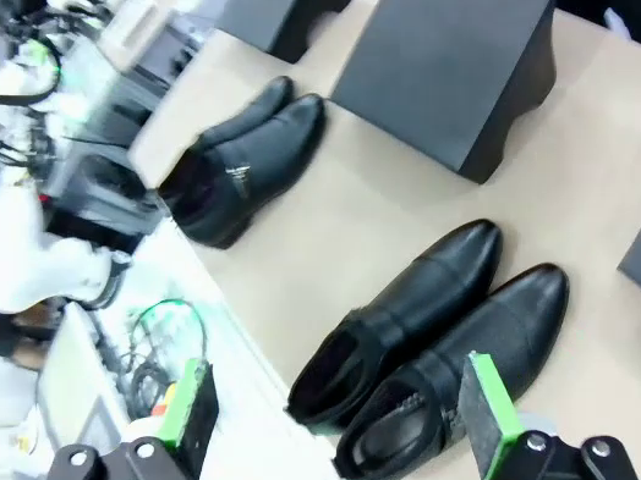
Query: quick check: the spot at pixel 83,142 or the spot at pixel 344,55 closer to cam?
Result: the spot at pixel 344,55
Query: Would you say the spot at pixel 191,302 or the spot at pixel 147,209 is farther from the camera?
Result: the spot at pixel 147,209
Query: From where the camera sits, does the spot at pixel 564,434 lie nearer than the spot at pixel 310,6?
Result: yes
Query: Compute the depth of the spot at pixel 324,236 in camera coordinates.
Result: 556 mm
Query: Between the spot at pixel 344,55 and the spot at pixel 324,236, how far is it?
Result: 294 mm
